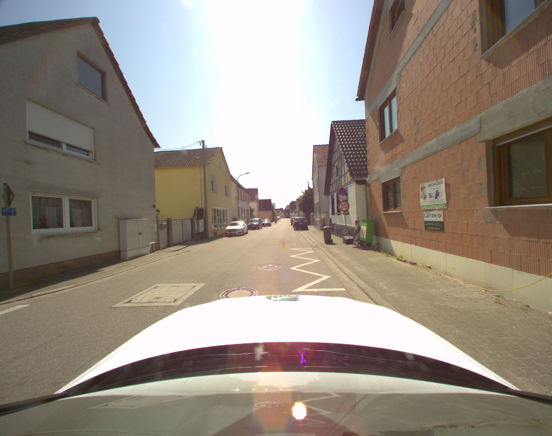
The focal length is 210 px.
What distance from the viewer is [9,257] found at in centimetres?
554

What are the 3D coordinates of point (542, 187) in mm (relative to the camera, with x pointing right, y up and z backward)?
(3936, 431, -3098)

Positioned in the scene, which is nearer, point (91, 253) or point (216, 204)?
point (91, 253)

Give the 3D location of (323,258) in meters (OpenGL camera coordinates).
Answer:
(1.58, -1.52, -7.53)

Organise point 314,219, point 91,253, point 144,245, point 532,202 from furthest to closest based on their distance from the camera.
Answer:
point 314,219 → point 144,245 → point 91,253 → point 532,202

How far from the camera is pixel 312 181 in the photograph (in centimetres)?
2924

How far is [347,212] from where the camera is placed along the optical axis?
11.8 metres

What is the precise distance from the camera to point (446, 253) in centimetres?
494

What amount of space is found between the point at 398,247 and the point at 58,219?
11.9 meters

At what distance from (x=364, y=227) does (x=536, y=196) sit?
5997 mm

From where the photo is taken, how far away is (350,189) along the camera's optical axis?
1127 centimetres

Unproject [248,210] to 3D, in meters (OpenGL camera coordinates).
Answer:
(-5.92, 1.19, -39.19)

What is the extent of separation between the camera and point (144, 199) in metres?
10.8

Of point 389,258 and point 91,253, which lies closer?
point 389,258

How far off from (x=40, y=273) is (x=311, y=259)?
845cm

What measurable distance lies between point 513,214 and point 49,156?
1175cm

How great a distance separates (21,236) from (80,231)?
5.66 ft

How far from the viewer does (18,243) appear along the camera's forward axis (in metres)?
5.73

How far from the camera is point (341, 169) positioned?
42.7 feet

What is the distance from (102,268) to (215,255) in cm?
409

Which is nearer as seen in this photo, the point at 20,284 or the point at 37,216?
the point at 20,284

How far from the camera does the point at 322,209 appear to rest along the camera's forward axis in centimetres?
2174

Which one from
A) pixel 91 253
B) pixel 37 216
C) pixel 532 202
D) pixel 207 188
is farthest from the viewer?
pixel 207 188
